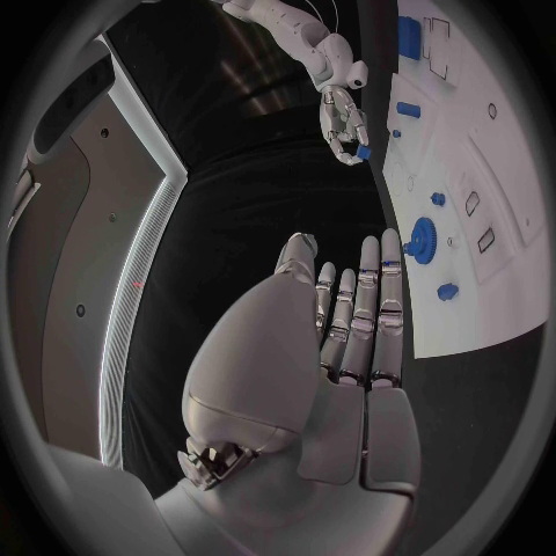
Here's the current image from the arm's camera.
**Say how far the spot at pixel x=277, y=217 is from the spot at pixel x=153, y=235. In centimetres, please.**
115 centimetres

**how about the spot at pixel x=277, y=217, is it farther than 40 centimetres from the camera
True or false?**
true

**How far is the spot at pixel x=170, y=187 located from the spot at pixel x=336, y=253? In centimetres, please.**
163 centimetres

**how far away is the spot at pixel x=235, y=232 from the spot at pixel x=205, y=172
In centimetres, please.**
92 centimetres

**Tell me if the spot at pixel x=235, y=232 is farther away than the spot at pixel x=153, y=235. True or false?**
false

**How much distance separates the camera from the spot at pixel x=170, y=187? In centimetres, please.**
128 centimetres

